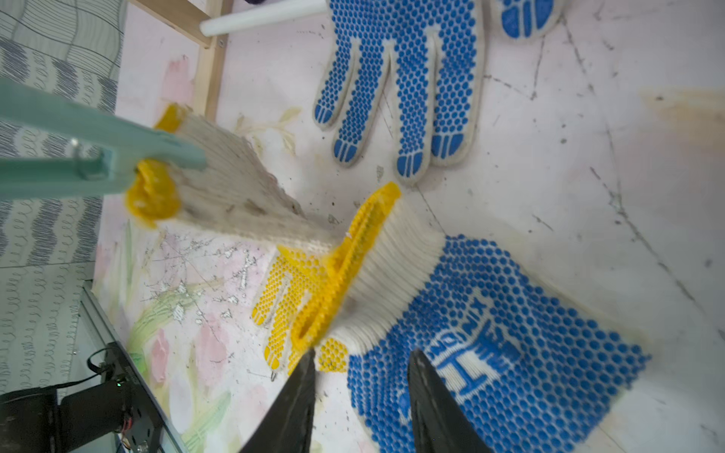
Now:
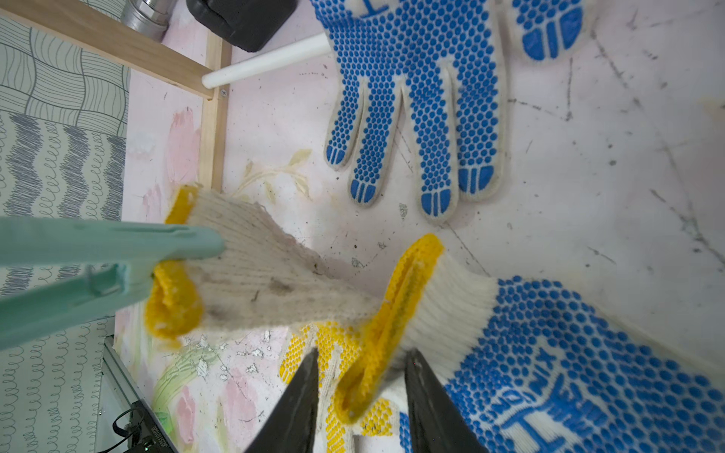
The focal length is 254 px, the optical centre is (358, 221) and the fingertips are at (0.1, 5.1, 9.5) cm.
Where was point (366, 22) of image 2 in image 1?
out of view
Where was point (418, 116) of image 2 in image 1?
[402, 82]
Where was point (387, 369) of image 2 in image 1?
[346, 296]
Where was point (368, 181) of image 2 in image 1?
[350, 142]
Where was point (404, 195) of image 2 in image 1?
[382, 158]
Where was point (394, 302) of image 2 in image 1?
[355, 235]
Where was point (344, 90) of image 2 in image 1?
[337, 51]
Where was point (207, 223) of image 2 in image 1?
[193, 142]
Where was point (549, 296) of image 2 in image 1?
[485, 252]
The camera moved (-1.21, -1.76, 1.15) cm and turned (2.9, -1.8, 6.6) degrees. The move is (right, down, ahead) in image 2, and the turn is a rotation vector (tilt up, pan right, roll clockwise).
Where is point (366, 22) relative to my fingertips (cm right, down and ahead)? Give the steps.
Match in image 1: out of view, so can't triangulate
Depth ≈ 14.5 cm
Right of the camera ≈ 0.4 cm
Down from the camera ≈ -10.6 cm
From the fingertips = (right, down, depth) − fingertips = (0.4, -10.6, 14.5) − (0.1, 5.1, 9.5) = (0.3, -15.7, 5.0) cm
Between the fingers? no
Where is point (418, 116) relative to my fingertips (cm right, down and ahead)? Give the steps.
Match in image 1: (402, 82)
Lens distortion: small
Corrected for the turn = (402, 82) rotated by (-2.9, 1.8, -6.6) degrees = (394, 93)
Disparity in x = 394 − 418 = -24 px
Pixels from centre = 394 − 358 = 36 px
Depth = (focal length × move right − pixels from centre × move ahead) / disparity = (254 × (-1.21) − 36 × 1.15) / (-24) = (-307.34 − 41.4) / (-24) = -348.74 / (-24) = 14.5 cm
Right of the camera ≈ 3.4 cm
Down from the camera ≈ -5.6 cm
From the fingertips = (right, down, depth) − fingertips = (3.4, -5.6, 14.5) − (0.1, 5.1, 9.5) = (3.3, -10.7, 5.0) cm
Between the fingers? no
